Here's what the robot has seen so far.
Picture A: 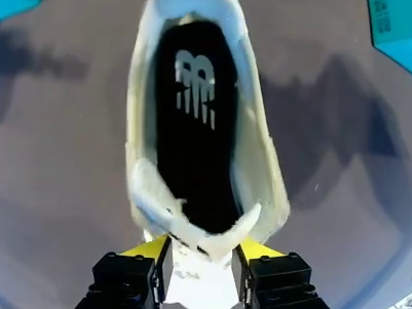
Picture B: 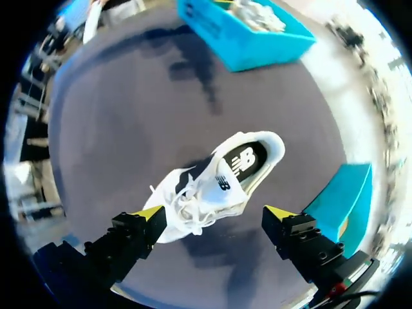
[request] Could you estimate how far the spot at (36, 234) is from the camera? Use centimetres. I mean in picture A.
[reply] The camera is separated from the spot at (36, 234) by 20.5 centimetres.
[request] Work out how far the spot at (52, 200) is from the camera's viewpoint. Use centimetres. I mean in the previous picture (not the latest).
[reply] The spot at (52, 200) sits 19.8 centimetres from the camera.
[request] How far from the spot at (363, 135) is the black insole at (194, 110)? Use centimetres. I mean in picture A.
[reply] The segment joining the black insole at (194, 110) and the spot at (363, 135) has a length of 21.3 centimetres.
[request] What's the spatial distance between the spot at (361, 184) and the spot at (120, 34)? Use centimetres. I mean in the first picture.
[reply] The spot at (120, 34) lies at a distance from the spot at (361, 184) of about 33.3 centimetres.
